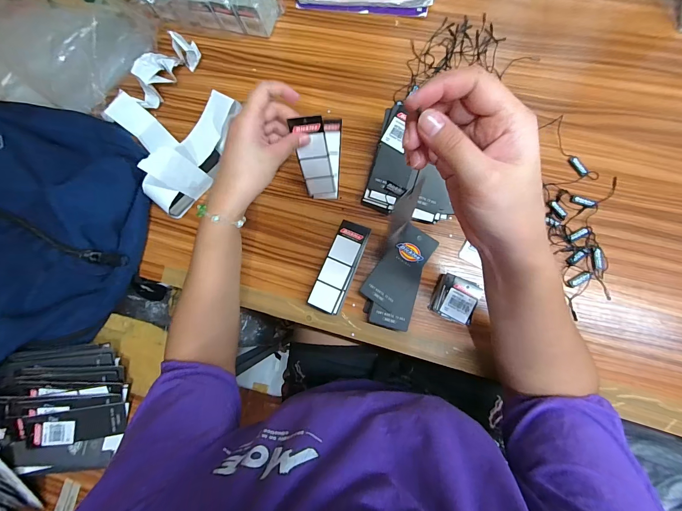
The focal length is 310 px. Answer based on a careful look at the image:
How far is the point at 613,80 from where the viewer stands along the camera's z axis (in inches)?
16.55

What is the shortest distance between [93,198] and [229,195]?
0.233 m

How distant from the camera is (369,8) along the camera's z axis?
465 millimetres

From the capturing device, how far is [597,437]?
0.816 ft

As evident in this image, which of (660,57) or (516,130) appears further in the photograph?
(660,57)

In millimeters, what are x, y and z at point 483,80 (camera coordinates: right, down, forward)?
(77, -94, 166)

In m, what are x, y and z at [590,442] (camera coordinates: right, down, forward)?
(0.197, 0.148, 0.243)

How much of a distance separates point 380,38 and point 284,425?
527 mm

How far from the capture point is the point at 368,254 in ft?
1.377

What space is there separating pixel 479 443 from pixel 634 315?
0.275 m

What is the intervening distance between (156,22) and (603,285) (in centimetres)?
75.1

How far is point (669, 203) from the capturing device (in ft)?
1.292

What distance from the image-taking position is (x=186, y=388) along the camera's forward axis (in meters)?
0.299

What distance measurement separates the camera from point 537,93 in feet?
1.380

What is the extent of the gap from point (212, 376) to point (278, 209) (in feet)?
0.767

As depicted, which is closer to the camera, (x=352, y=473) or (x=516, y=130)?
(x=516, y=130)

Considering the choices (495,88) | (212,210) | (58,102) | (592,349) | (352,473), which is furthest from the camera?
(58,102)

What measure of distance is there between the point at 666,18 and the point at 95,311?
0.866m

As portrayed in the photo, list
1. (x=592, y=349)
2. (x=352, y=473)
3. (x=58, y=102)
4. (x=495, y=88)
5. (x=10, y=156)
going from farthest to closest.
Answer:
1. (x=58, y=102)
2. (x=10, y=156)
3. (x=592, y=349)
4. (x=352, y=473)
5. (x=495, y=88)

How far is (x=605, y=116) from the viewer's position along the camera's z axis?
0.407m

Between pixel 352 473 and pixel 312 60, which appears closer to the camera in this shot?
pixel 352 473

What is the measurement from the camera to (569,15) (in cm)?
43.1

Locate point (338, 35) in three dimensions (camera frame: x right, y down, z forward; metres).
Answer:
(-0.004, -0.338, 0.473)
